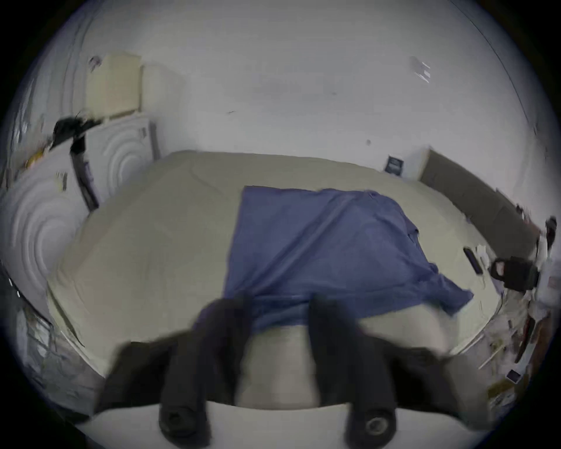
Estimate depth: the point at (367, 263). 34.8 cm.
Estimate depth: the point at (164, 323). 20.3 cm.
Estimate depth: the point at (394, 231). 45.6 cm.
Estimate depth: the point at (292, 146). 104.4 cm.
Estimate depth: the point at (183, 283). 27.0 cm.
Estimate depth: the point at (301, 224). 42.6 cm.
